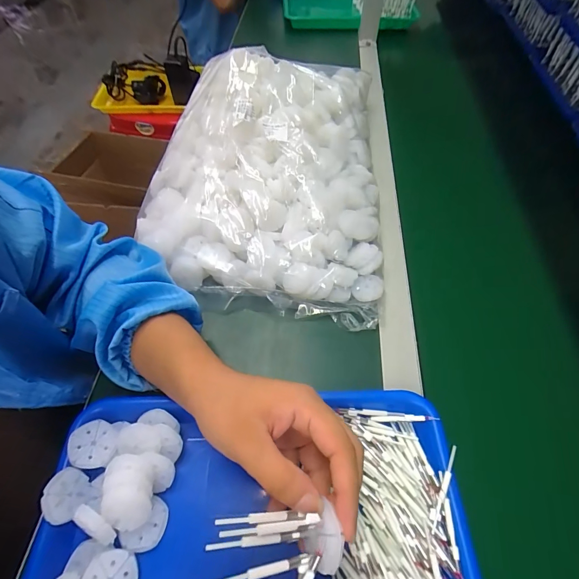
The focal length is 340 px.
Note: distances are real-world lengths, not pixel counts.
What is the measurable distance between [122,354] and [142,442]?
0.08m

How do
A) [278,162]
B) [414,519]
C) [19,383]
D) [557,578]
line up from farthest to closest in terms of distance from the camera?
[557,578] → [278,162] → [414,519] → [19,383]

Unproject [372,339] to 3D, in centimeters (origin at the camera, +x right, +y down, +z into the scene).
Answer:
(9.5, 5.7, 39.0)

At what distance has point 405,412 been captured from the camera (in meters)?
0.32

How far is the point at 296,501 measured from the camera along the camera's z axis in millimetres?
210

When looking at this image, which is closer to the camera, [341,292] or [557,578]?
[341,292]

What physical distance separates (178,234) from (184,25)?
0.92m

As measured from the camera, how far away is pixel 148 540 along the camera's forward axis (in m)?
0.27

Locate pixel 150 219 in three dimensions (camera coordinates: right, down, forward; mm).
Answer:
(-178, -89, 436)

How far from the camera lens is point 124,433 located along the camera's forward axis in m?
0.30

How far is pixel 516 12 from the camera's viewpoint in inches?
35.03

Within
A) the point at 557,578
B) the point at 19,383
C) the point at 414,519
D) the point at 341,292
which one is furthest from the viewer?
the point at 557,578

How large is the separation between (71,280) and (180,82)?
0.82 meters

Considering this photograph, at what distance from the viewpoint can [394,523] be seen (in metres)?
0.27

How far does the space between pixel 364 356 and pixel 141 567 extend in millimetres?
274

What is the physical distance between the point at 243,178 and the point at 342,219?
133mm

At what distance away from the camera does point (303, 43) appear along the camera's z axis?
2.795ft

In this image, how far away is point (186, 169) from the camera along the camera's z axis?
474 millimetres

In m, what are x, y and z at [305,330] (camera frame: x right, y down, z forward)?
(0.019, 0.048, 0.398)

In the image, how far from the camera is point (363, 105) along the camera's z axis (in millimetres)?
567

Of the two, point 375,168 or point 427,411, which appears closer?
point 427,411

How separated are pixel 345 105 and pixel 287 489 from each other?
0.52 metres

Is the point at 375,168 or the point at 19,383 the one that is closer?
the point at 19,383
